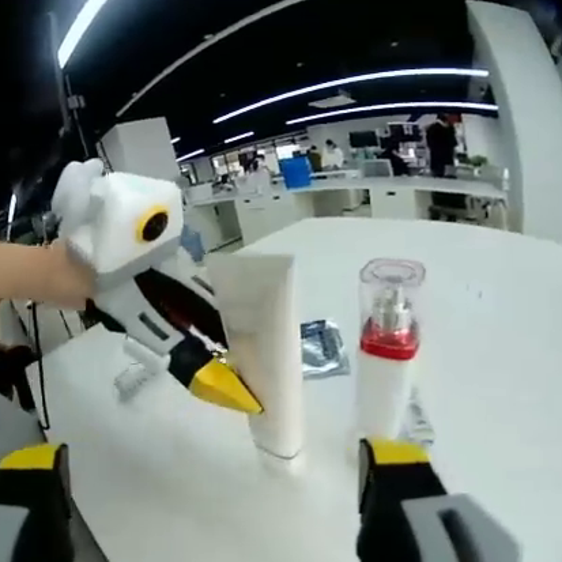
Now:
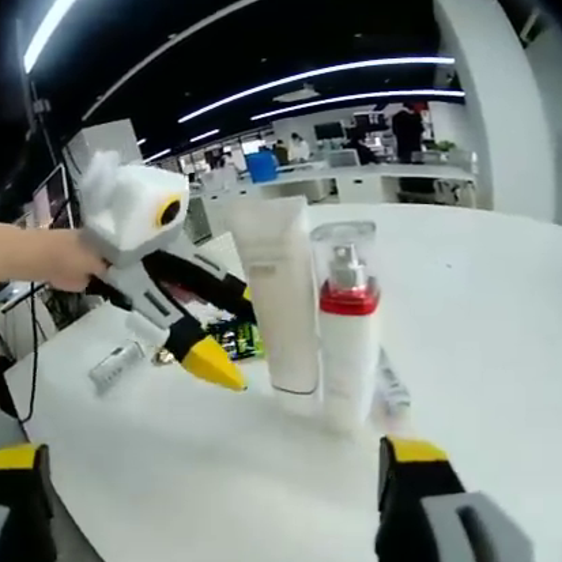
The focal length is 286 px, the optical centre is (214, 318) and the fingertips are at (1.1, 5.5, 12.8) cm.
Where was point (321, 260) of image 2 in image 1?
[368, 300]
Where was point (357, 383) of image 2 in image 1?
[387, 422]
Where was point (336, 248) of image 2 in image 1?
[384, 290]
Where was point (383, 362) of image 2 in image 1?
[412, 400]
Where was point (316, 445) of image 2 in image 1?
[339, 472]
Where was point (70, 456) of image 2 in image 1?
[88, 462]
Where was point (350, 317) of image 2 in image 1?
[389, 360]
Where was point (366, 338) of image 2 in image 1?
[402, 380]
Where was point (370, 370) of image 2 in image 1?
[401, 410]
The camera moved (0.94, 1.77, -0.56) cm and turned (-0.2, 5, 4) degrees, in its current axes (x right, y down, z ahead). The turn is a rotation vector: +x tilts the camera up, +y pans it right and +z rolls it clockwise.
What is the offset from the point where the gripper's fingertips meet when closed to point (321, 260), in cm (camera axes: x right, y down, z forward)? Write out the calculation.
Same point in image 1: (368, 300)
Lens distortion: significant, but it mostly cancels in the depth
With the camera's turn undone = (368, 300) rotated by (0.2, -5, -4) degrees = (336, 290)
Parallax in y = 290 - 260 = 30 px
Pixels from centre = 290 - 318 = -28 px
Depth = (focal length * move down - pixels from centre * move ahead) / parallax = (286 * 1.77 - (-28) * (-0.56)) / 30 = (506.22 - 15.68) / 30 = 490.54 / 30 = 16.4 cm
Right of the camera ≈ 6.5 cm
Down from the camera ≈ -3.5 cm
From the fingertips = (right, down, depth) - fingertips = (6.5, -3.5, 16.4) - (1.1, 5.5, 12.8) = (5.4, -9.0, 3.6) cm
If I closed now, would that point be between the fingertips? no
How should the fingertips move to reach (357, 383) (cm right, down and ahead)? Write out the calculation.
Same point in image 1: (387, 422)
Lens distortion: too large to triangulate
Depth by eye ≈ 17.6 cm
Right of the camera ≈ 9.8 cm
Down from the camera ≈ 4.5 cm
From the fingertips = (right, down, depth) - fingertips = (9.8, 4.5, 17.6) - (1.1, 5.5, 12.8) = (8.7, -1.0, 4.8) cm
If I closed now, would that point be between the fingertips? no
